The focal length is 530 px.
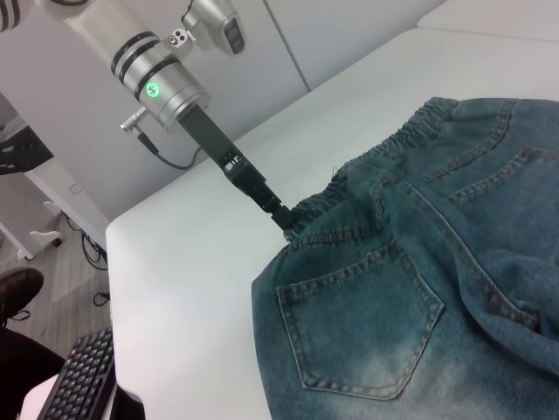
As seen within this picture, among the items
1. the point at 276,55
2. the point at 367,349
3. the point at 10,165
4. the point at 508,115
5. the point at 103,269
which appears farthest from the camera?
the point at 103,269

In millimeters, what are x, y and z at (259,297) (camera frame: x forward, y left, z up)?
(480, 23, -78)

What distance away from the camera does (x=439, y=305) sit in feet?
1.24

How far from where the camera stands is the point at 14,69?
2.315 feet

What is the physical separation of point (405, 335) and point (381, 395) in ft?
0.16

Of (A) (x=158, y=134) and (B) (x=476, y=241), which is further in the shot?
(A) (x=158, y=134)

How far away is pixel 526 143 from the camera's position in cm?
47.4

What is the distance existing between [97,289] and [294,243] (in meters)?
1.97

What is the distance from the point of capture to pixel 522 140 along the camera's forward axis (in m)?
0.48

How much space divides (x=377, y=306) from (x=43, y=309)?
7.738 feet

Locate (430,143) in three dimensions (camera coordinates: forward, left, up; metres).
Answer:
(0.552, -0.151, 0.071)

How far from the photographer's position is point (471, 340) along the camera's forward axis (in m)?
0.34

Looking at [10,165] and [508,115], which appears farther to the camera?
[10,165]

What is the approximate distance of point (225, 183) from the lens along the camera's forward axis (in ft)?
2.44

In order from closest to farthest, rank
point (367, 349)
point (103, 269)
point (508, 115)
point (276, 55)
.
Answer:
point (367, 349), point (508, 115), point (276, 55), point (103, 269)

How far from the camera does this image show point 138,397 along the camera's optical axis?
46.6 centimetres

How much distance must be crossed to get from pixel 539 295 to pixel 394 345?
9.9 cm

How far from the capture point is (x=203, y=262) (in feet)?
1.96

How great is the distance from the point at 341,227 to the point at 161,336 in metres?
0.21

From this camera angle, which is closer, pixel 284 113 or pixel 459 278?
pixel 459 278

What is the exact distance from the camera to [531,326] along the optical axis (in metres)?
0.33

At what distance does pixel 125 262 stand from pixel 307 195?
0.876 feet

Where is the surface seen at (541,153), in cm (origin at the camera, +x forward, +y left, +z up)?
(45.4, -21.7, 4.9)
